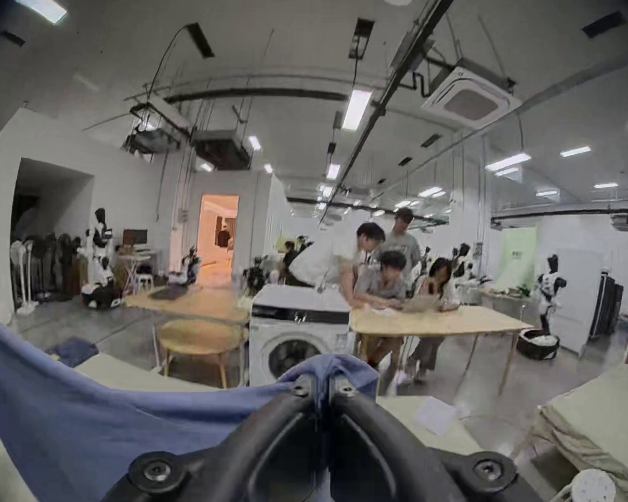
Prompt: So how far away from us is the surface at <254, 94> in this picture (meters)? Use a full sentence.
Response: The camera sees the surface at <254, 94> at a depth of 3.308 m.

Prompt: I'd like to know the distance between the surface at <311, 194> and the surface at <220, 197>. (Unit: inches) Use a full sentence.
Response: From the surface at <311, 194> to the surface at <220, 197> it is 147.8 in.

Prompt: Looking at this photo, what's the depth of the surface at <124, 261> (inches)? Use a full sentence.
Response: In camera coordinates, the surface at <124, 261> has a depth of 138.5 in.

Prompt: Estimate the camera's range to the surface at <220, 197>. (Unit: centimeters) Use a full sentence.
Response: The surface at <220, 197> appears at a camera distance of 603.0 cm.

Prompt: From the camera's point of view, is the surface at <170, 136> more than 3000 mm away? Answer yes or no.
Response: Yes.

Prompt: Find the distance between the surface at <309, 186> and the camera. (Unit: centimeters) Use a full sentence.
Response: The estimated depth of the surface at <309, 186> from the camera is 872.9 cm.

